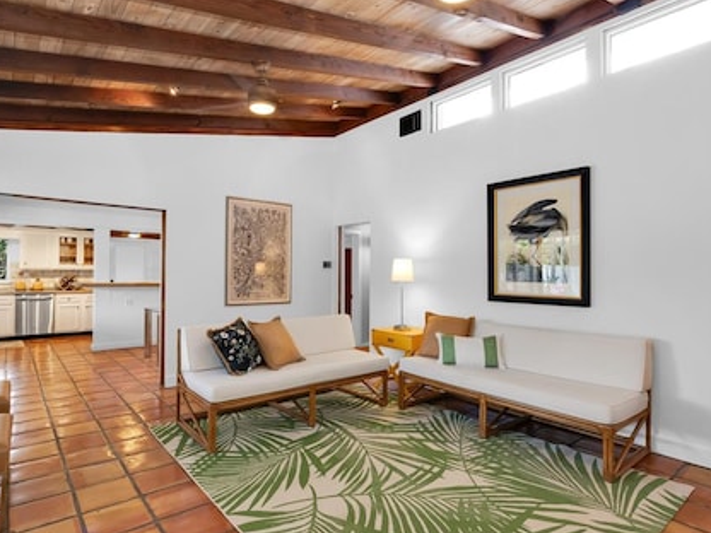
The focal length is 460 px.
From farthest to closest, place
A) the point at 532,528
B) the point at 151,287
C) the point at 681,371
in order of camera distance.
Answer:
the point at 151,287 → the point at 681,371 → the point at 532,528

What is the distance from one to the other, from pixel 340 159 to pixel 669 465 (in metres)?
4.71

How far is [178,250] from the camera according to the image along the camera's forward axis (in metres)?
4.98

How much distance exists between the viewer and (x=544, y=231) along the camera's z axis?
3.93 meters

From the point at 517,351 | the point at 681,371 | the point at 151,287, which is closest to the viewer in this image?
the point at 681,371

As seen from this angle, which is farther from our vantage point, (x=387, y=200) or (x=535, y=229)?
(x=387, y=200)

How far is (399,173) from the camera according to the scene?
531 cm

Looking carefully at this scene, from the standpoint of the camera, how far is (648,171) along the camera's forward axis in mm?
3383

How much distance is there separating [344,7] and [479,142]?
1885mm

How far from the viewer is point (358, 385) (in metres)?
5.07

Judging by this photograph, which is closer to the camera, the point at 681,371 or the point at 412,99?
the point at 681,371

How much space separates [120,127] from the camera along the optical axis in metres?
4.61

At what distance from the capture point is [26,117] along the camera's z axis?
4149 millimetres

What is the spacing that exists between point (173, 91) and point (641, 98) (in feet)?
12.8

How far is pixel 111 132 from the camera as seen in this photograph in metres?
4.60

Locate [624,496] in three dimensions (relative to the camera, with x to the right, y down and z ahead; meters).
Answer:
(1.55, 1.33, 2.69)

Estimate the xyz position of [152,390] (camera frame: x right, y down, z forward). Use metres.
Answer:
(-2.16, 1.32, 4.71)

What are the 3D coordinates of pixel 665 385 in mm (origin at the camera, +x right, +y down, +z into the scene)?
(2167, 836, 3301)

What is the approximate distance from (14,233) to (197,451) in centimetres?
739

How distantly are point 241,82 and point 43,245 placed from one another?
6.64 meters

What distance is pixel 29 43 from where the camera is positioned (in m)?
3.17

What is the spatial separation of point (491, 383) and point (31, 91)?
449cm

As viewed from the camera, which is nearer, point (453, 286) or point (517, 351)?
point (517, 351)
